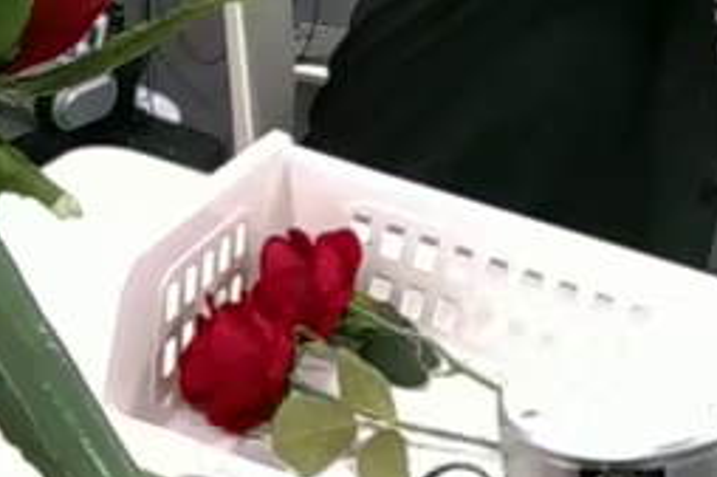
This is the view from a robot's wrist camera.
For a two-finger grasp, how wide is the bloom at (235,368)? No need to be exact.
6 centimetres
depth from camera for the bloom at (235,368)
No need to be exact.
63 centimetres
